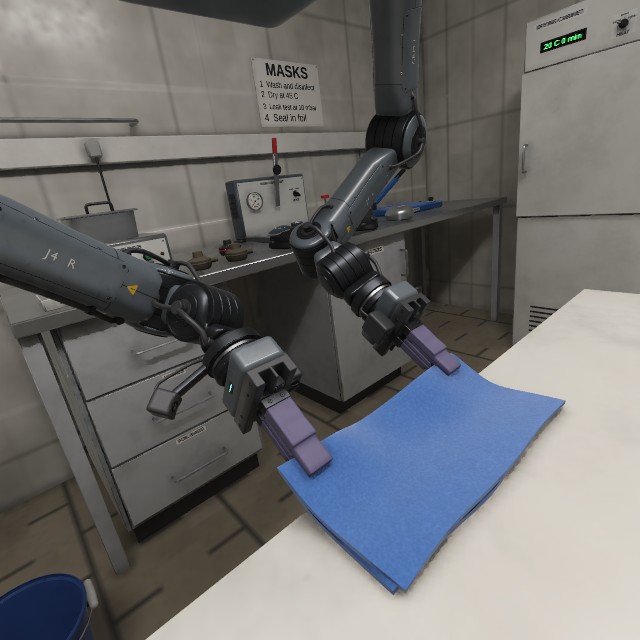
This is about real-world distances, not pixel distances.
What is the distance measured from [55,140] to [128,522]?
142.2 centimetres

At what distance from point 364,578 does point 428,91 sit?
3.297 m

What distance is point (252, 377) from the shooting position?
0.353m

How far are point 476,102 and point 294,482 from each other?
303.3 centimetres

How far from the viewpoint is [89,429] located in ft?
3.715

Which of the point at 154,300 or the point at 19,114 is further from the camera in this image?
the point at 19,114

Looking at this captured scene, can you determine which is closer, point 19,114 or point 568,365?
point 568,365

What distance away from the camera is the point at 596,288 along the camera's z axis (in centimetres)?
196.9

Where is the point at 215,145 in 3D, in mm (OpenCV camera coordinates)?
(-513, -856, 1863)

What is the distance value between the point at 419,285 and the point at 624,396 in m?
2.840

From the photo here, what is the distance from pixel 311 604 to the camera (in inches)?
10.70

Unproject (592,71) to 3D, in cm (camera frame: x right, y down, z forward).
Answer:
(122.3, -111.5, 170.4)

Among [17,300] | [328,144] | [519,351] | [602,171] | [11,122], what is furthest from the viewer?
[328,144]

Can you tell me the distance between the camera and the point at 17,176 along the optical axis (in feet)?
4.685

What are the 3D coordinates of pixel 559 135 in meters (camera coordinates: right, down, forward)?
(1.178, -0.907, 1.868)

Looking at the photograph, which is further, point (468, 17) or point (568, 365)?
point (468, 17)

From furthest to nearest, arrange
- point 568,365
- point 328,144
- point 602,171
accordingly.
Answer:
point 328,144
point 602,171
point 568,365

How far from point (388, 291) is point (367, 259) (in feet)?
0.273

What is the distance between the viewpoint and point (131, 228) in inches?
53.95

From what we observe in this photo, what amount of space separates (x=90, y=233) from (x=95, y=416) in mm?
613

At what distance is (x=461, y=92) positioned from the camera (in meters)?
2.683

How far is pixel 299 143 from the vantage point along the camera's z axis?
2.182 meters

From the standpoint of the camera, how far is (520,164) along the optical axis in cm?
203.5
